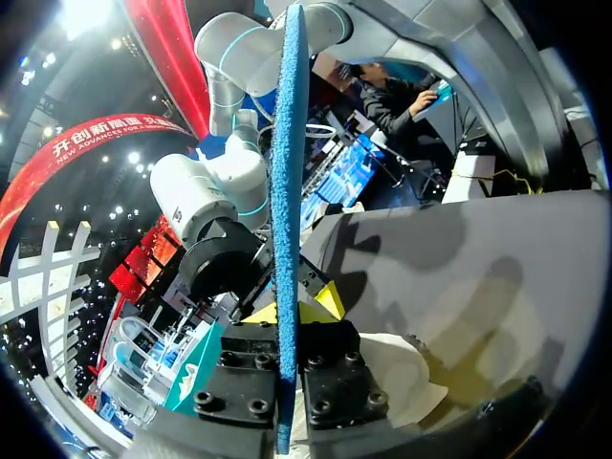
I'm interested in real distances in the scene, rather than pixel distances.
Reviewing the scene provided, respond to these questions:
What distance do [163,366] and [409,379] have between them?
19.443 ft

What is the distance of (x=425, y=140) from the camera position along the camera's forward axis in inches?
40.22

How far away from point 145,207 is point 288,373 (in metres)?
7.004

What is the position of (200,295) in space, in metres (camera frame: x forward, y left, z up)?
(0.178, 0.099, -0.066)

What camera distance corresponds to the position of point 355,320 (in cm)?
31.8

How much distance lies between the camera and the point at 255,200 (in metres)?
0.366

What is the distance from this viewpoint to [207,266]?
0.167 m

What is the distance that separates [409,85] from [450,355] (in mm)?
1594

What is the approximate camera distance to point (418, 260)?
0.286 meters

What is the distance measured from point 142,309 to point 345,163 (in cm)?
673.4

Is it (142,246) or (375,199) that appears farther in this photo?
(142,246)

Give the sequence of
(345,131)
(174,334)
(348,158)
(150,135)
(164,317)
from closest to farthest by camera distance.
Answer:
(345,131), (348,158), (150,135), (174,334), (164,317)

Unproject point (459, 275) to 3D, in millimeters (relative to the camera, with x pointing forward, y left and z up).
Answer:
(197, -208, -61)

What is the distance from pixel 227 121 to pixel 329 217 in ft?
1.927

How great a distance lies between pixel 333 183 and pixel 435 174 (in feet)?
4.248

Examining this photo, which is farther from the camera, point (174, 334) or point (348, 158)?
point (174, 334)

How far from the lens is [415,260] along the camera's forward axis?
11.54 inches

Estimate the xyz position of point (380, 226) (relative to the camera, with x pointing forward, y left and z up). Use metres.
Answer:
(0.469, -0.198, 0.007)

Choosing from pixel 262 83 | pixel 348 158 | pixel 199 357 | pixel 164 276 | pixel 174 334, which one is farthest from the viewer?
pixel 164 276

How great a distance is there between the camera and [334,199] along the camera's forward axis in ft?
7.890

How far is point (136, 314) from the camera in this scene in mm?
4345

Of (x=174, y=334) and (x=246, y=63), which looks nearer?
(x=246, y=63)

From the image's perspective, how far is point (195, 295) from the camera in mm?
174
